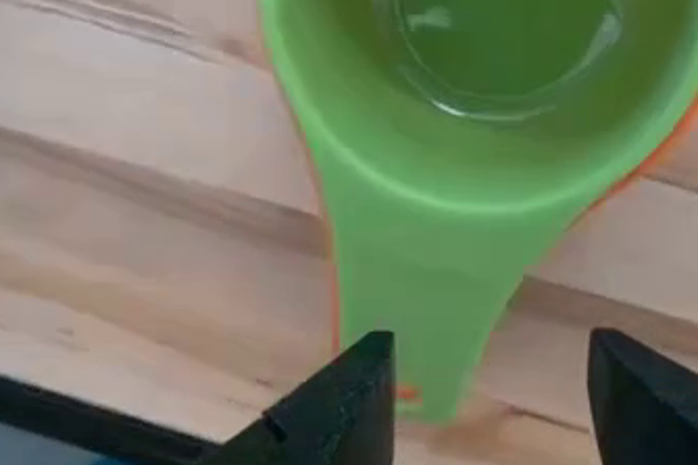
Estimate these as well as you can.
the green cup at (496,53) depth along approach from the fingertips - 8 centimeters
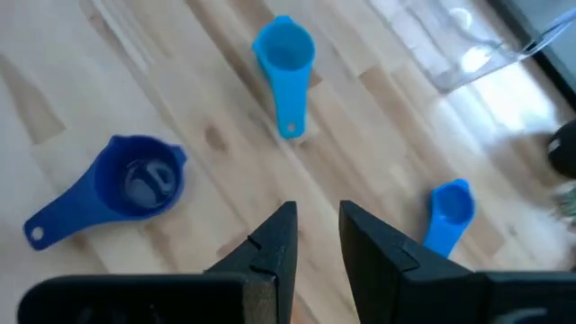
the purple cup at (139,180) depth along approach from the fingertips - 17 centimeters
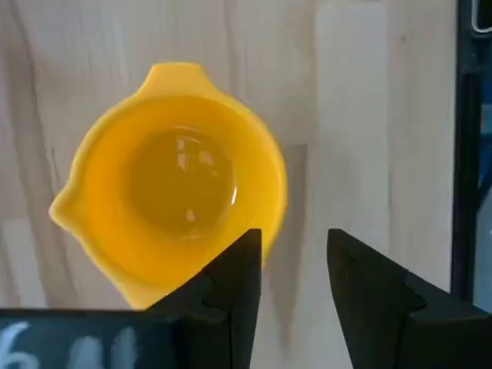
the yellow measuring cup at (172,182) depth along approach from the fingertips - 4 centimeters
